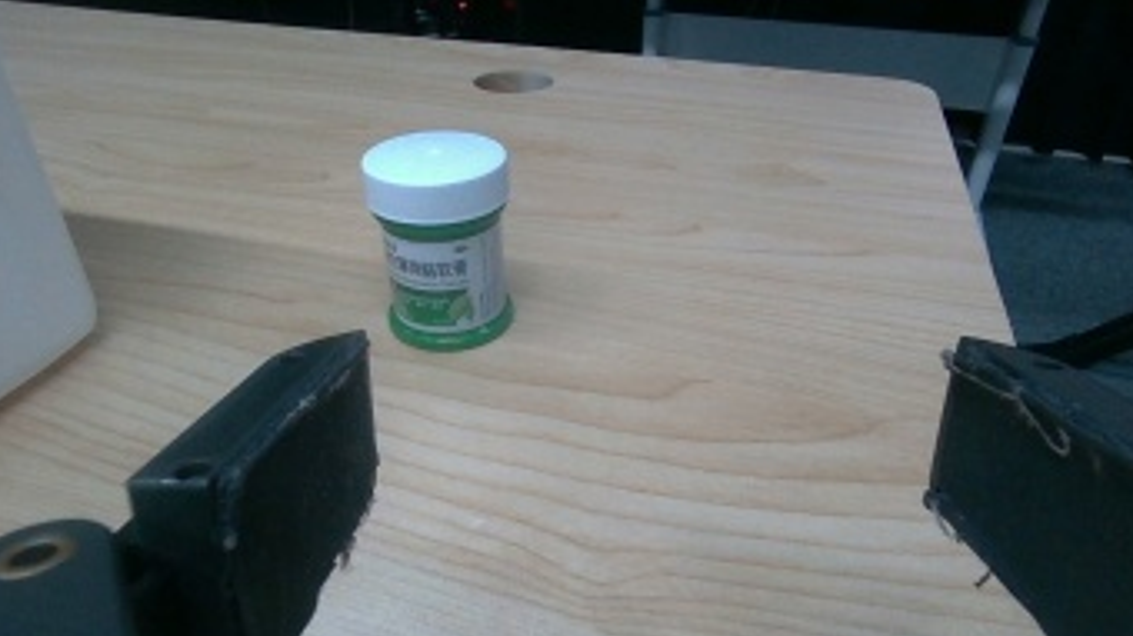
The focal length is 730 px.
The width of the white-capped green container is 0.032 meters.
The real-world length of the white-capped green container comes to approximately 0.062 meters.
In camera coordinates, the white-capped green container has a depth of 0.191 meters.
